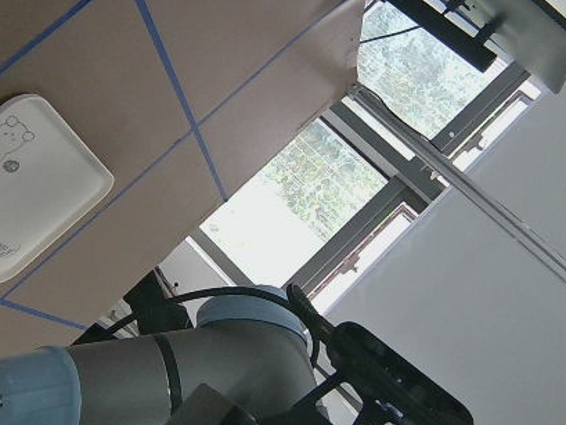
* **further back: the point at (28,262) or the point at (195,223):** The point at (195,223).
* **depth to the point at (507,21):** 1089 mm.
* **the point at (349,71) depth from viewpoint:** 1354 mm.
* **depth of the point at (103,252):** 1101 mm.
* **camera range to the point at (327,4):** 1037 mm.
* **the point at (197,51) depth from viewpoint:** 851 mm.
